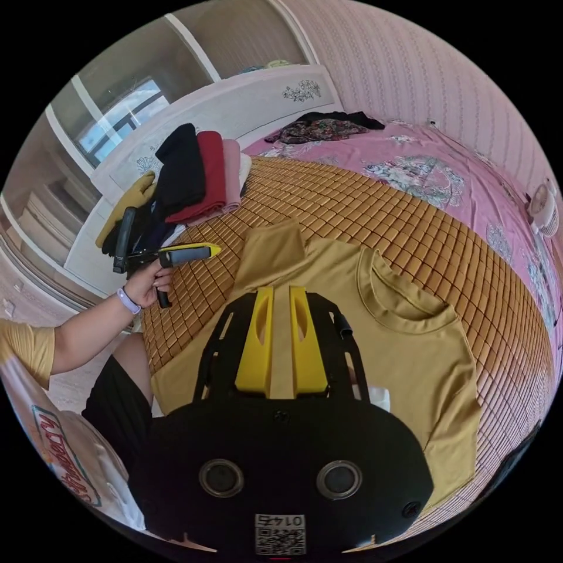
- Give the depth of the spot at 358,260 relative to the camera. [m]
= 0.295
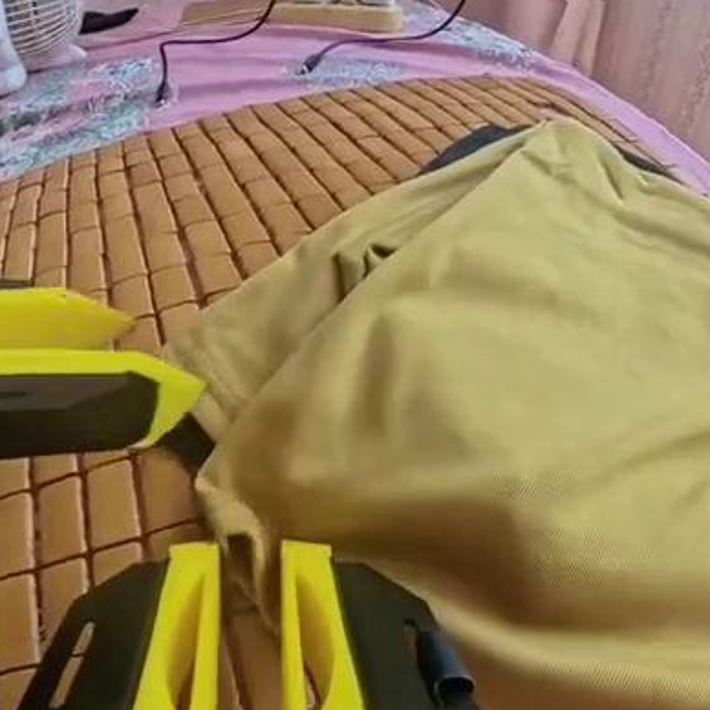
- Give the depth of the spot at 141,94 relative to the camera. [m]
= 0.572
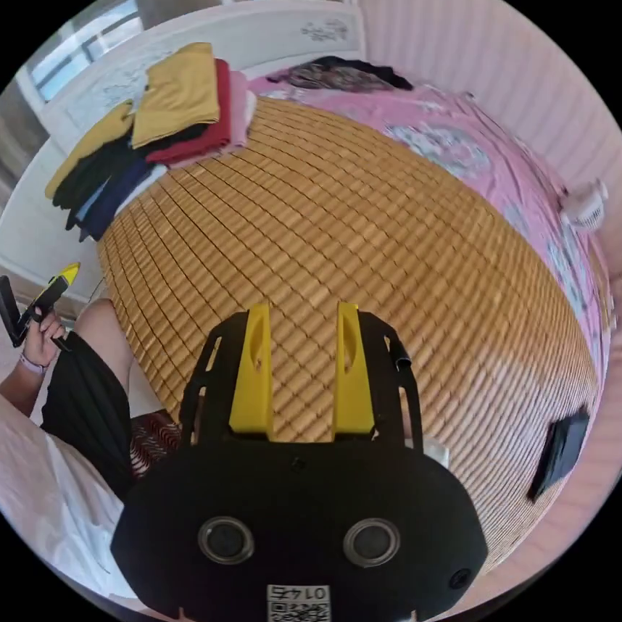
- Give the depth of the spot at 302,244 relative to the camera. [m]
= 0.352
